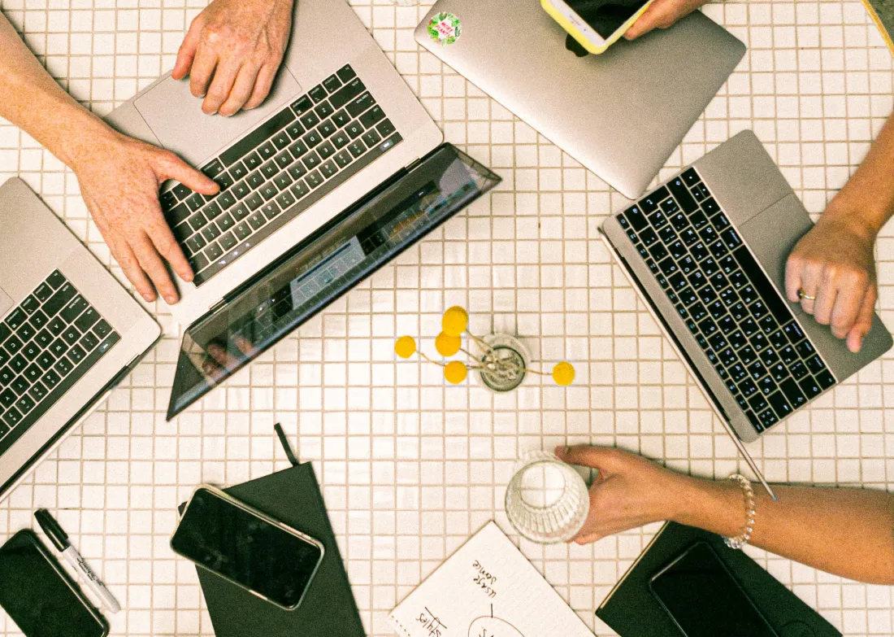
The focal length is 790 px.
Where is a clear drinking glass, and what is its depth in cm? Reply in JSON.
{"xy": [546, 499], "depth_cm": 81.6}
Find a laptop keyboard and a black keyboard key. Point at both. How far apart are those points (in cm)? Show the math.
Laptop keyboard: at (726, 301), depth: about 79.8 cm
Black keyboard key: at (257, 137), depth: about 80.7 cm
Difference across the image: about 50.6 cm
Depth difference = 80.7 - 79.8 = 0.9 cm
Distance = sqrt(difference across the image^2 + depth difference^2) = sqrt(50.6^2 + 0.9^2) = 50.6 cm
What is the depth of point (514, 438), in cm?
83.0
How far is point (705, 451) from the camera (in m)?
0.829
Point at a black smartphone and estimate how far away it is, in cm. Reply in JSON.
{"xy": [248, 547], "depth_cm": 80.9}
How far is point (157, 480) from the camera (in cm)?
83.2
